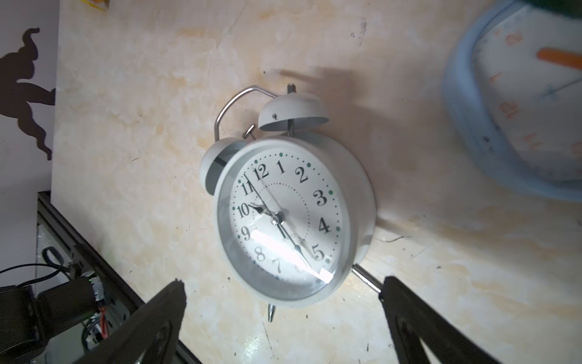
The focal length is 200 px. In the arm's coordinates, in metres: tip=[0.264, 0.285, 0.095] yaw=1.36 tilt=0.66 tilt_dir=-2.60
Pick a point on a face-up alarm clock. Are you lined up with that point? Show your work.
Face-up alarm clock: pixel (283, 217)
Going straight down, the gripper lands at: (311, 263)
Gap right in the picture ≈ -0.020 m
Gap up in the picture ≈ 0.024 m
Picture right, in the arm's axes = (cos(yaw), sin(yaw)) = (cos(1.36), sin(1.36)) = (0.209, 0.978)
Picture up, in the arm's axes = (-sin(yaw), cos(yaw)) = (-0.978, 0.209)
Move = gap right · picture right + gap up · picture up = -0.020 · (0.209, 0.978) + 0.024 · (-0.978, 0.209) = (-0.028, -0.015) m
Goal = tip + move = (0.264, 0.285) + (-0.028, -0.015) = (0.236, 0.270) m
Length of the move = √((-0.028)² + (-0.015)²) = 0.032 m
Lined up (within 0.02 m)? 0.032 ≥ 0.02, so no
